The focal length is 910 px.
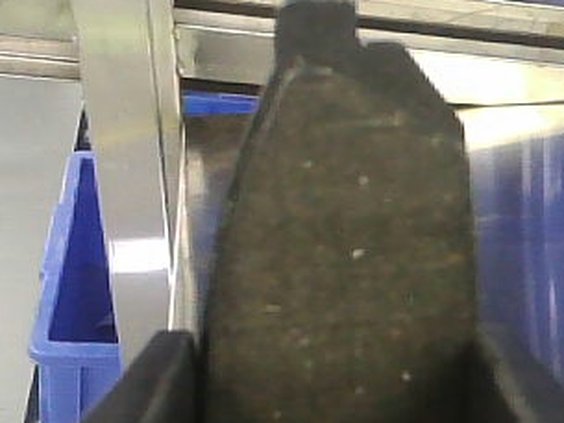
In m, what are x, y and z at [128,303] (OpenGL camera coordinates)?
(-0.120, -0.072, -0.737)

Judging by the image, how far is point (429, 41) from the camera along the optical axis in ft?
2.153

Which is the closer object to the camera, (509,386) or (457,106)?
(509,386)

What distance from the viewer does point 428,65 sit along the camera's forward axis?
0.655 meters

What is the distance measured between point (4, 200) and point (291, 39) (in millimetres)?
1893

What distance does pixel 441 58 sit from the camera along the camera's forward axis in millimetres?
650

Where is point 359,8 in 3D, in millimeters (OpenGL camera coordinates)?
(58, 151, -672)

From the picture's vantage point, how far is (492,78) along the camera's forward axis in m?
0.663

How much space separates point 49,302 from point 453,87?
1.573 ft

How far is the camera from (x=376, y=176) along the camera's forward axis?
0.107m

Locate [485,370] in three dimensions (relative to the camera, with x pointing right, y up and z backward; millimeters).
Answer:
(23, -18, -105)

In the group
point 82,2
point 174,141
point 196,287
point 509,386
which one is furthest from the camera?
point 174,141

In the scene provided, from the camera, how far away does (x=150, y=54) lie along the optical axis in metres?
0.610

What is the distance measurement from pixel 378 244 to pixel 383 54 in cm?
2.4

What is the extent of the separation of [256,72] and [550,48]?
224 millimetres

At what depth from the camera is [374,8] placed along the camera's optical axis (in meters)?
0.672

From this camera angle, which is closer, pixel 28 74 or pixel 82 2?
pixel 82 2

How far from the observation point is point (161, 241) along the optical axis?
2.283 feet

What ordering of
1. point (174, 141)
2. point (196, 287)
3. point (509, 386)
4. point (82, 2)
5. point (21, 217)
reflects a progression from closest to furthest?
point (509, 386)
point (196, 287)
point (82, 2)
point (174, 141)
point (21, 217)

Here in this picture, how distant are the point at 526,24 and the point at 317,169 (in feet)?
2.054

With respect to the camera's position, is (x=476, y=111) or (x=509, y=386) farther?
(x=476, y=111)

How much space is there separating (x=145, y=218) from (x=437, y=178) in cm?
59.1

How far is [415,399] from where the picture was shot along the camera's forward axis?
11.1cm
